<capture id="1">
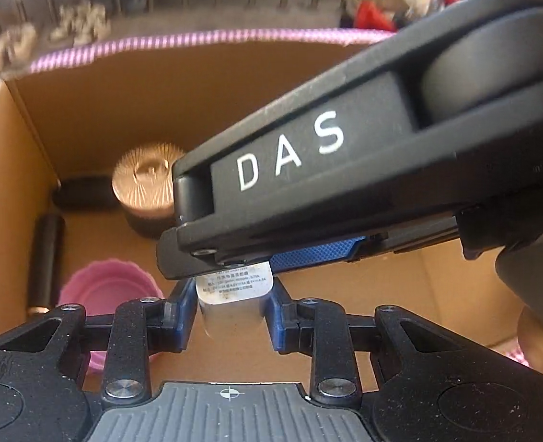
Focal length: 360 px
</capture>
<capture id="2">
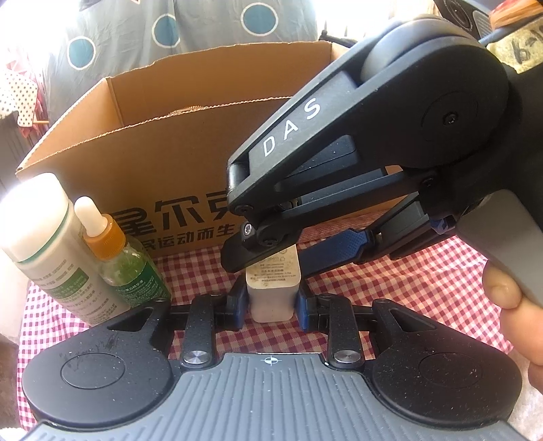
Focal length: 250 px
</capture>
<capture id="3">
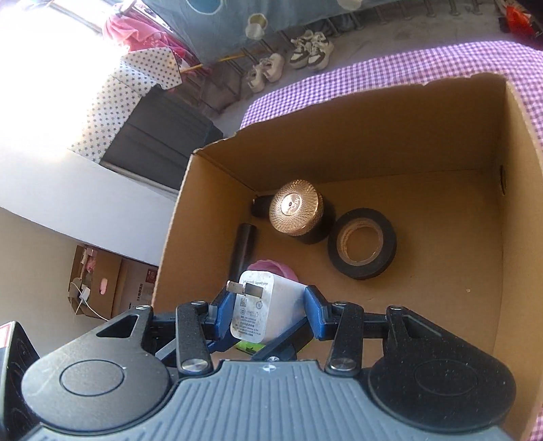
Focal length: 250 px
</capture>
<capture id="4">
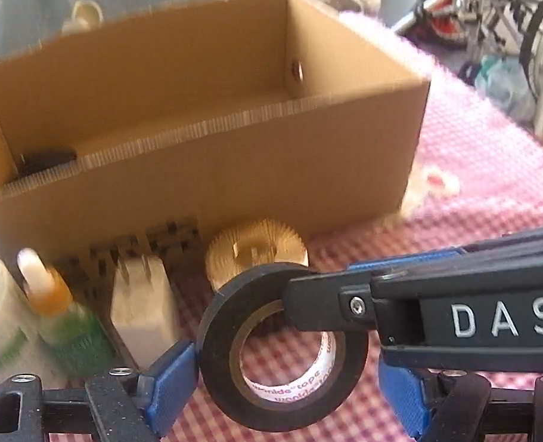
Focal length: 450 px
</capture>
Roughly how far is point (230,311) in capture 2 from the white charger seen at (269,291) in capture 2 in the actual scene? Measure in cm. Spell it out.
Two centimetres

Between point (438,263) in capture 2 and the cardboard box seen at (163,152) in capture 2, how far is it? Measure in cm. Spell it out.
Twenty-one centimetres

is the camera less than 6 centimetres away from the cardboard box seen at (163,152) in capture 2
No

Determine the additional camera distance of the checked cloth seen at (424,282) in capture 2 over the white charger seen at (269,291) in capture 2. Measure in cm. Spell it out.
Six centimetres

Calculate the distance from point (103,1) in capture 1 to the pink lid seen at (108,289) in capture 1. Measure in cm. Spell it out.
One hundred forty-one centimetres

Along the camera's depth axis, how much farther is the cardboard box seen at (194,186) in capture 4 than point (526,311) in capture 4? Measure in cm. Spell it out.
Eighteen centimetres

